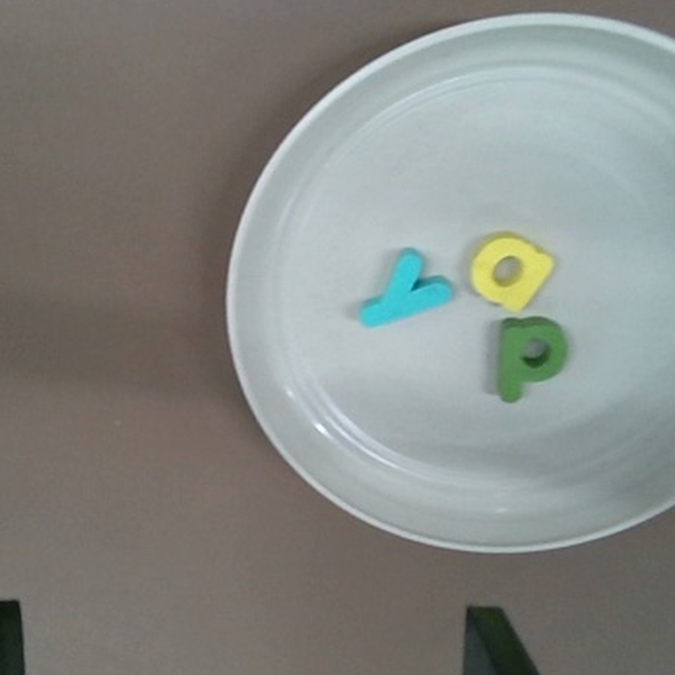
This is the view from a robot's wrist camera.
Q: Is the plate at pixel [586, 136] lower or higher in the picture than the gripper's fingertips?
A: The plate at pixel [586, 136] is higher in the picture.
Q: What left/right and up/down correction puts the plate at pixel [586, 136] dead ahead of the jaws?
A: Roughly 10.7cm right and 12.0cm up.
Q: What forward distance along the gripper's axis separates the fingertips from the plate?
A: Around 9.9cm to go.
